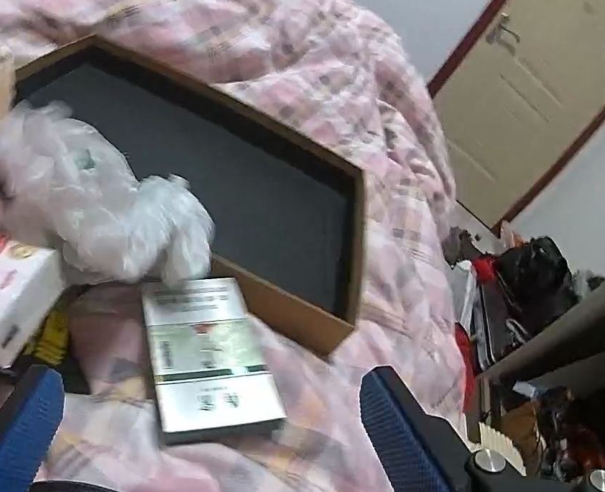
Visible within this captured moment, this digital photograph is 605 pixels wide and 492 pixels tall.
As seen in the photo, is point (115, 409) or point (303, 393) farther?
point (303, 393)

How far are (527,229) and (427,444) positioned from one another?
2.36 metres

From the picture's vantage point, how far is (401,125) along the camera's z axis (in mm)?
658

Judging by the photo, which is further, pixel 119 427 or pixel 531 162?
pixel 531 162

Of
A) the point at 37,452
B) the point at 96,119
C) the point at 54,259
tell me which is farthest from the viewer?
the point at 96,119

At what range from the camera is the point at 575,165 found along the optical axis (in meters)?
1.96

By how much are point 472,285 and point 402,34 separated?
1.26m

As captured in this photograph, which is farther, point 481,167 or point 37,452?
point 481,167

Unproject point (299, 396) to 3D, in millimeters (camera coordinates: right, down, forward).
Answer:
(0, 71, 204)

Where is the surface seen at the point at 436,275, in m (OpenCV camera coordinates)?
(0.153, 0.032, 0.487)

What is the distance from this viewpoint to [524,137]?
6.625 feet

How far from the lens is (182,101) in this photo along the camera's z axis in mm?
388

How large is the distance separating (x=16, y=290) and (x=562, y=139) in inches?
95.33

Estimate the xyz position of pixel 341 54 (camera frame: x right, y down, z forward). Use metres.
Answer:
(0.066, -0.276, 0.603)

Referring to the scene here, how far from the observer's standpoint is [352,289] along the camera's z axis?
30.1 cm

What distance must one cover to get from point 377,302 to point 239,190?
0.14m

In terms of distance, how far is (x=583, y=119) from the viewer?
6.160ft

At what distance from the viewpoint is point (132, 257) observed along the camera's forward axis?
16.5 cm

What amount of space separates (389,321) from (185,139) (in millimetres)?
217

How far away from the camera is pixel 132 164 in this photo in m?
0.30

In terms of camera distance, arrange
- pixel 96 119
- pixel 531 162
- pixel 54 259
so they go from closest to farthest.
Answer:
1. pixel 54 259
2. pixel 96 119
3. pixel 531 162

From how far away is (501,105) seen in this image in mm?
1956

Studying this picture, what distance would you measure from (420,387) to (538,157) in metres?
2.13
